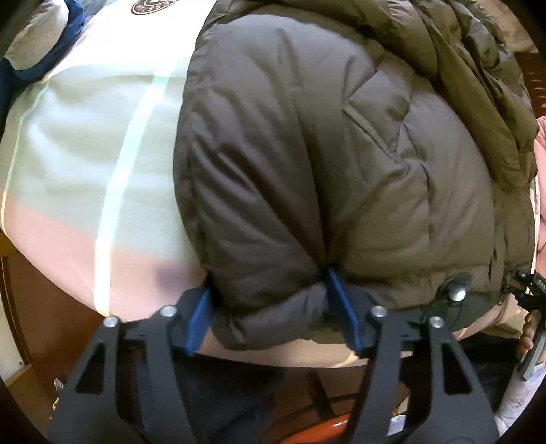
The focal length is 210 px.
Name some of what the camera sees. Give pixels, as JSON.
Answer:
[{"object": "large brown-olive puffer jacket", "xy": [324, 164]}, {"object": "bed cover", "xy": [85, 154]}]

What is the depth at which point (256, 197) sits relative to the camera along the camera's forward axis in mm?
80

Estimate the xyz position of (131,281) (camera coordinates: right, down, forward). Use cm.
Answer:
(-8.3, 3.7, 10.0)

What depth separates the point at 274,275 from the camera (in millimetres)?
87

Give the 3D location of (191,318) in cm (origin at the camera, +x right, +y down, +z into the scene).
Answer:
(-3.1, 3.9, 7.1)

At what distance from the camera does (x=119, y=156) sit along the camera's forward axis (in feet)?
0.324

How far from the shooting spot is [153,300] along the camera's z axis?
0.333 feet

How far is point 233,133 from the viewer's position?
0.246 ft

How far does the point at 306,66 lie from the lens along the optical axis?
0.245 ft

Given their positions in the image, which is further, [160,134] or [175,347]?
[160,134]

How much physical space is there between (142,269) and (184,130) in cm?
7.9

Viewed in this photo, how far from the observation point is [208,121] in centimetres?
7.6

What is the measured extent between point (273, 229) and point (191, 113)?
0.205 ft

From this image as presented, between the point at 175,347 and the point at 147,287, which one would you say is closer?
the point at 175,347

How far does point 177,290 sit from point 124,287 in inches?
1.44

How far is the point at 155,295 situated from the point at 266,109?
11.2 cm

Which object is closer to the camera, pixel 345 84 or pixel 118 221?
pixel 345 84

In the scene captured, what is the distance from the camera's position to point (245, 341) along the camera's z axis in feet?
0.287
